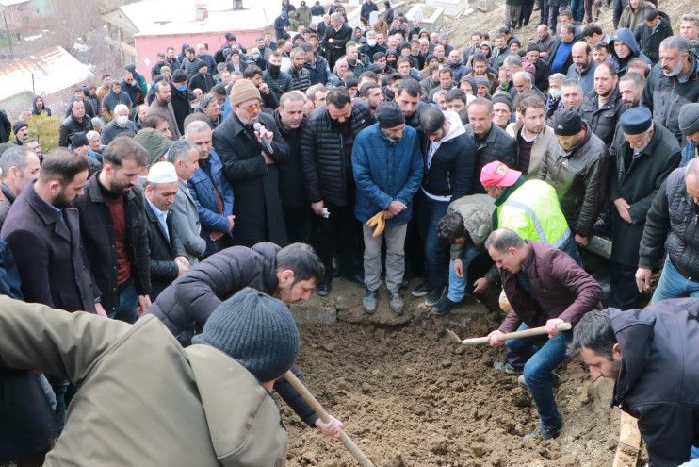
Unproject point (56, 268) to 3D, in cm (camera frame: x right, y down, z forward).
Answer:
(-179, 21, 467)

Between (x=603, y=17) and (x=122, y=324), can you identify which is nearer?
(x=122, y=324)

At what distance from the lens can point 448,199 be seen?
6985 millimetres

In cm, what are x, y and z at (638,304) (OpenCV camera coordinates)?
(233, 57, 653)

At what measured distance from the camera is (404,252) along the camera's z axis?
7.42m

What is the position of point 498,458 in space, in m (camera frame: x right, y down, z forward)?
(0.99, 1.49, 5.28)

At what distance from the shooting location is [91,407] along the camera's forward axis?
2374 millimetres

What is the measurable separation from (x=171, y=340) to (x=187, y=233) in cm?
347

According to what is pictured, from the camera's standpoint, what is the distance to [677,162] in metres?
6.07

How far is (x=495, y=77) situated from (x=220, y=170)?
17.8 feet

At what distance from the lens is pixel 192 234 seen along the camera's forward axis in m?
5.91

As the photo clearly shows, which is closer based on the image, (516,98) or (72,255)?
(72,255)

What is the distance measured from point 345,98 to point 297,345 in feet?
13.4

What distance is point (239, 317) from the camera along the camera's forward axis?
9.00 feet

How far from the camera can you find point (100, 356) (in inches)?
97.9

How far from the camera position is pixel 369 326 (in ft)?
23.6

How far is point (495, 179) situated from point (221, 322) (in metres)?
3.84

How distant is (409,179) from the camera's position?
686 centimetres

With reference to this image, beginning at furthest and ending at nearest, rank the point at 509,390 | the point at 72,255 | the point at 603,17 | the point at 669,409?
1. the point at 603,17
2. the point at 509,390
3. the point at 72,255
4. the point at 669,409

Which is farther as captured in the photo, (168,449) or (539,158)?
(539,158)

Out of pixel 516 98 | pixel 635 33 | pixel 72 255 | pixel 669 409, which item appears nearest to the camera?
pixel 669 409

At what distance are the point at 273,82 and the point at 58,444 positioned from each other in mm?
9097

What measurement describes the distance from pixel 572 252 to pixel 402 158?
161cm
